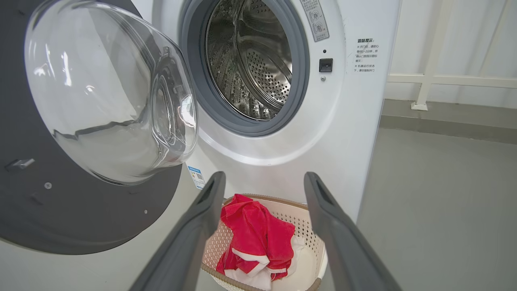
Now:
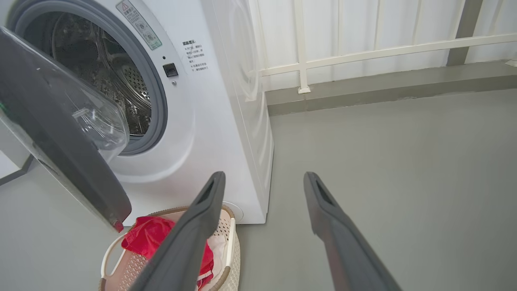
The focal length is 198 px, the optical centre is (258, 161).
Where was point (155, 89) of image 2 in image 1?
[300, 81]
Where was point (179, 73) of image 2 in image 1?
[334, 70]
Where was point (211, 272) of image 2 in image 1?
[285, 270]
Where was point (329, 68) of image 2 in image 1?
[458, 88]
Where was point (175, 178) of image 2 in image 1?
[279, 169]
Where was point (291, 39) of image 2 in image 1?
[421, 46]
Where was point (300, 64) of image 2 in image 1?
[425, 77]
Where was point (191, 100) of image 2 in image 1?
[334, 99]
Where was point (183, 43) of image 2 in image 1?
[358, 40]
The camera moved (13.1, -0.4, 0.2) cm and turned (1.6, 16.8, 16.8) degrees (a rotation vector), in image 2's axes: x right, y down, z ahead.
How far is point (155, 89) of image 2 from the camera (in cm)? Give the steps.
In image 1: (300, 81)
Lens distortion: small
Corrected for the turn = (300, 81) rotated by (-1.6, -16.8, -16.8) degrees = (218, 87)
Disparity in x = 218 - 155 = 63 px
Pixels from centre = 218 - 258 = -40 px
Depth = (focal length * move right - pixels from centre * move ahead) / disparity = (198 * 13.1 - (-40) * 0.2) / 63 = (2593.8 - (-8)) / 63 = 2601.8 / 63 = 41.3 cm
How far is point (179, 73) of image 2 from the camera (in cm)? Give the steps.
In image 1: (334, 70)
Lens distortion: small
Corrected for the turn = (334, 70) rotated by (-1.6, -16.8, -16.8) degrees = (246, 72)
Disparity in x = 246 - 179 = 67 px
Pixels from centre = 246 - 258 = -12 px
Depth = (focal length * move right - pixels from centre * move ahead) / disparity = (198 * 13.1 - (-12) * 0.2) / 67 = (2593.8 - (-2.4)) / 67 = 2596.2 / 67 = 38.7 cm
